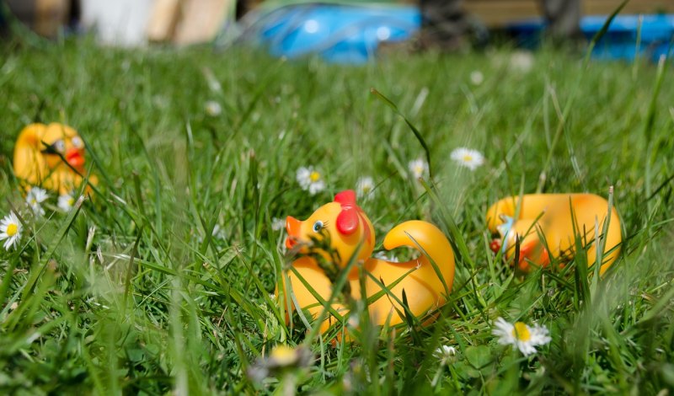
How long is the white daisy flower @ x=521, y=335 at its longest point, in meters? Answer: The span of the white daisy flower @ x=521, y=335 along its longest direction is 0.021 meters.
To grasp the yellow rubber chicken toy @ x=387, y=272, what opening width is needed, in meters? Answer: A grasp on the yellow rubber chicken toy @ x=387, y=272 requires a jaw opening of about 0.064 meters.
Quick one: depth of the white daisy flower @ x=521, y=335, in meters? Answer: The estimated depth of the white daisy flower @ x=521, y=335 from the camera is 0.348 meters.
